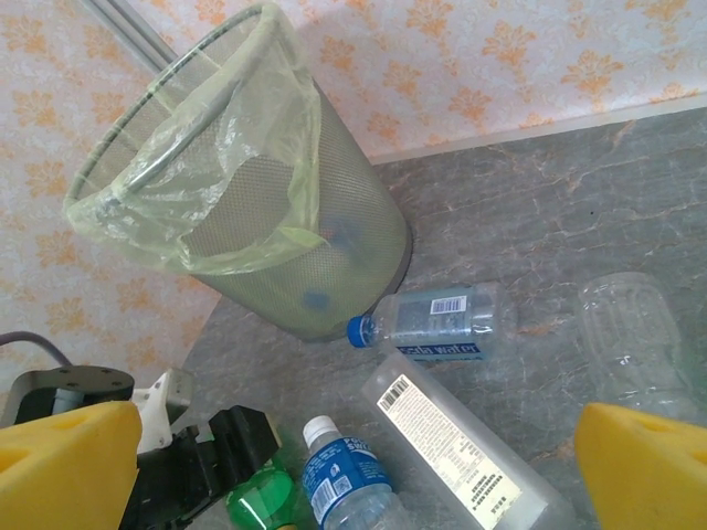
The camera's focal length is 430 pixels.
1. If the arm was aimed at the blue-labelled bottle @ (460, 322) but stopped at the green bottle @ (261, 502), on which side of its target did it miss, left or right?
left
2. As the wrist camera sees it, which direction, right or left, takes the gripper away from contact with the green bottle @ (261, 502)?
right
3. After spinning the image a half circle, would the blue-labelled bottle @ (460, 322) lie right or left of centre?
left
